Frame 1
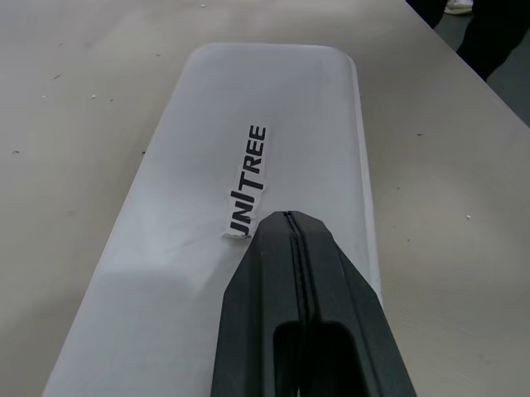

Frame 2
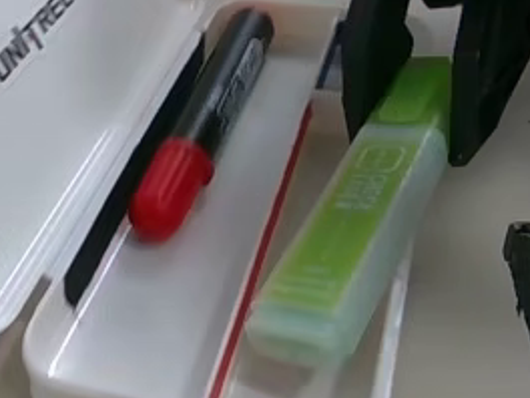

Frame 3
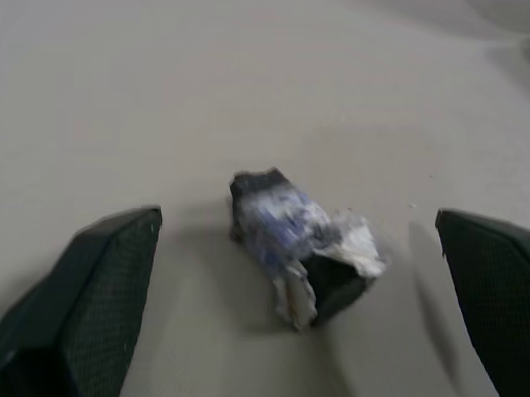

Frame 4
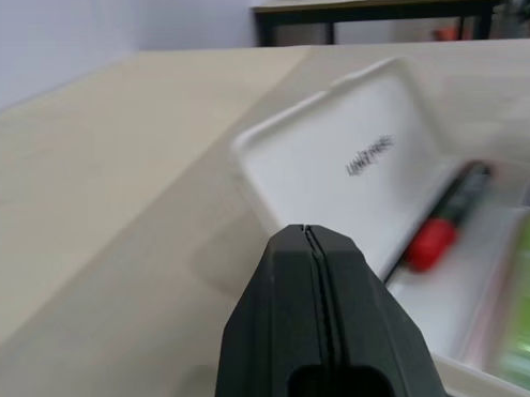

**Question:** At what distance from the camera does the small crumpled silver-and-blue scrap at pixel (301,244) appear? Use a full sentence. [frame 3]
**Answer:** The small crumpled silver-and-blue scrap at pixel (301,244) sits 3.4 inches from the camera.

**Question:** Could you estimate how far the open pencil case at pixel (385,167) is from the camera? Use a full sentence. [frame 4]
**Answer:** Along the camera's viewing axis, the open pencil case at pixel (385,167) is 9.8 inches out.

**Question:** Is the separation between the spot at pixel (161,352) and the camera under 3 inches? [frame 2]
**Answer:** no

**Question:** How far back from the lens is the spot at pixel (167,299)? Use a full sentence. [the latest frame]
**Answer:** Relative to the camera, the spot at pixel (167,299) sits at a depth of 9.0 inches.

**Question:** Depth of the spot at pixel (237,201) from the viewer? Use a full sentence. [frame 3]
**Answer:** From where the picture was taken, the spot at pixel (237,201) is about 3.9 inches away.

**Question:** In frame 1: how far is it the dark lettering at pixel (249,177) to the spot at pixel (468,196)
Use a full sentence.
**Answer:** As the crow flies, the dark lettering at pixel (249,177) to the spot at pixel (468,196) is 3.7 inches.

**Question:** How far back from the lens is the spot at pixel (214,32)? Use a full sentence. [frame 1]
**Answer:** The range from the camera to the spot at pixel (214,32) is 9.0 inches.

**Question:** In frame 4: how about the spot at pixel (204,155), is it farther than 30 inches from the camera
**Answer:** no

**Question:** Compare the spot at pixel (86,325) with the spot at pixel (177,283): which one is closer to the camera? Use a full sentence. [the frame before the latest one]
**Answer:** Checking the spot at pixel (86,325) against the spot at pixel (177,283), the one with less depth is the spot at pixel (86,325).

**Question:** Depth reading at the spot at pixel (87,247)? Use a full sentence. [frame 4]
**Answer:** Relative to the camera, the spot at pixel (87,247) sits at a depth of 11.3 inches.

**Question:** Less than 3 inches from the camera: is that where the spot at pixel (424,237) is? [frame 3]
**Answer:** no

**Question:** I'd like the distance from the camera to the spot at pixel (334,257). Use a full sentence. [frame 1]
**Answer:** The range from the camera to the spot at pixel (334,257) is 2.9 inches.

